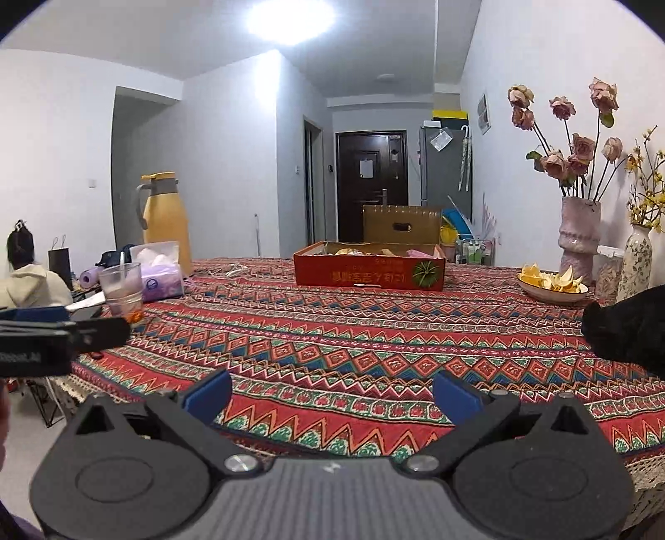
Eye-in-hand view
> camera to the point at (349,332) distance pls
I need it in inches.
17.5
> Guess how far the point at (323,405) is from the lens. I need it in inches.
11.1
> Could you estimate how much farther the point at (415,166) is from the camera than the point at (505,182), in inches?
113.1
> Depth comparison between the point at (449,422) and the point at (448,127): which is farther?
point at (448,127)
